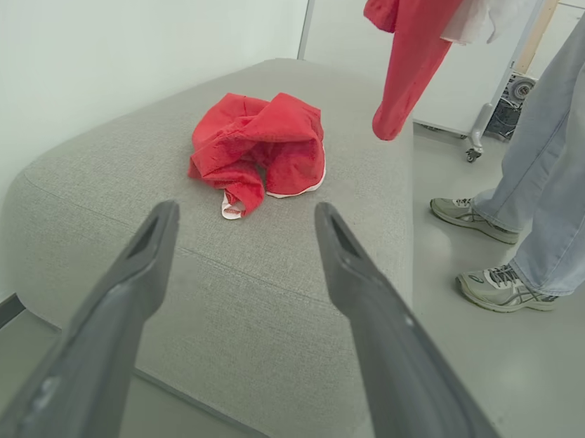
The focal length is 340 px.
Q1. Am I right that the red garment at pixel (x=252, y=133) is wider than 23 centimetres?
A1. no

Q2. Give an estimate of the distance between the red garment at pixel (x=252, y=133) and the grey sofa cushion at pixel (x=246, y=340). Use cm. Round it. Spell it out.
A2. twenty-three centimetres

